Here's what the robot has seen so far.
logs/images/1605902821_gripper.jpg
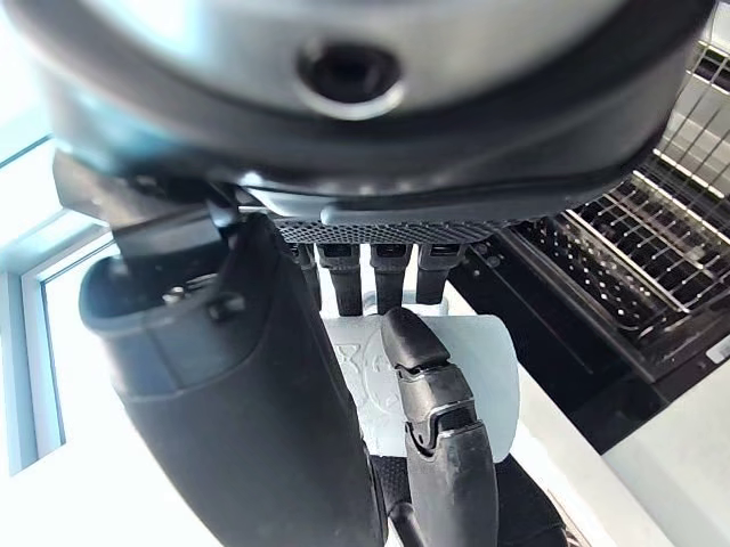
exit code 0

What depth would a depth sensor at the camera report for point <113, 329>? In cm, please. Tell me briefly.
Roughly 5.2 centimetres from the viewpoint.

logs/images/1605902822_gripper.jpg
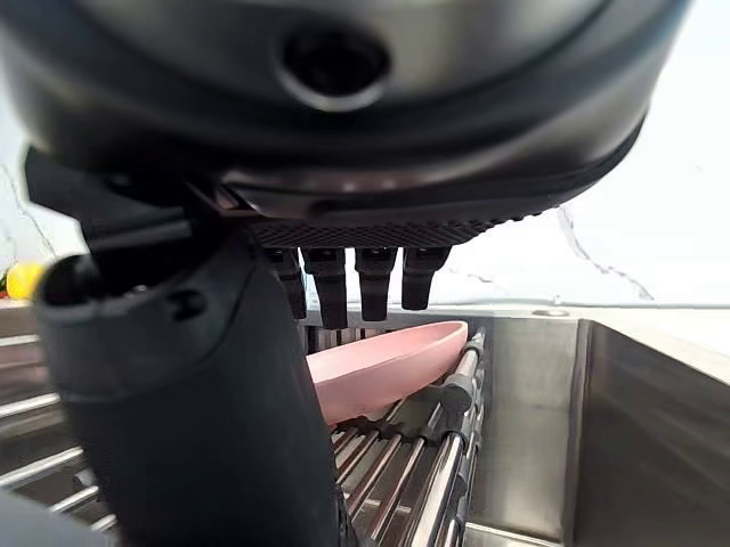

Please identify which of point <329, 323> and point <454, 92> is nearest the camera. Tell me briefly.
Point <454, 92> is nearer.

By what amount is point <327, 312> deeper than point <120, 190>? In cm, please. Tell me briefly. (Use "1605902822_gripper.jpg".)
Point <327, 312> is 11.6 centimetres farther back.

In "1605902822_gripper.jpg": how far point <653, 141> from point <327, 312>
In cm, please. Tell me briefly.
~43.9 centimetres

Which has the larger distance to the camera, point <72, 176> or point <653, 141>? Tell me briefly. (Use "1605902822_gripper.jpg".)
That would be point <653, 141>.

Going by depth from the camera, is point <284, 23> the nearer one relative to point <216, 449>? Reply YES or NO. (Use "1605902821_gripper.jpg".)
YES

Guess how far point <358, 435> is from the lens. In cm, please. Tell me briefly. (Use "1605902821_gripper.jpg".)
Its depth is about 8.7 centimetres.

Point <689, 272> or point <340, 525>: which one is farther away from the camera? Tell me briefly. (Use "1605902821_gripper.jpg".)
Point <689, 272> sits farther back.

